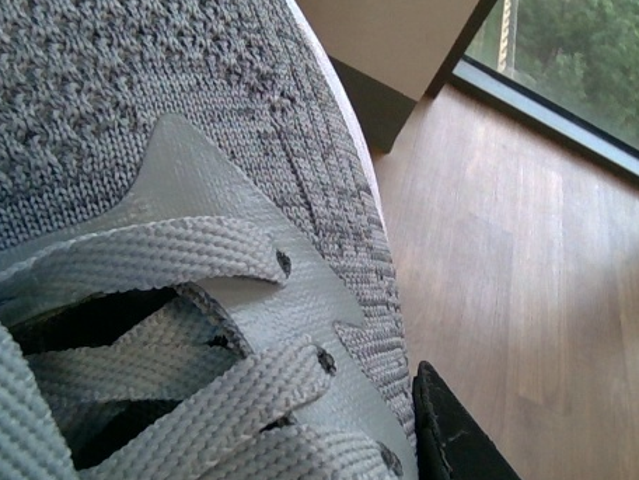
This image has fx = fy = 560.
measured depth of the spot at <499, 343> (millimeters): 754
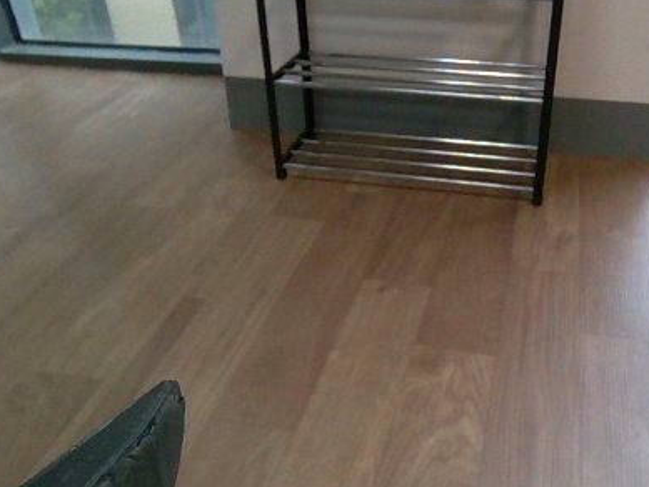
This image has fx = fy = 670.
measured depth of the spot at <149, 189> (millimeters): 1361
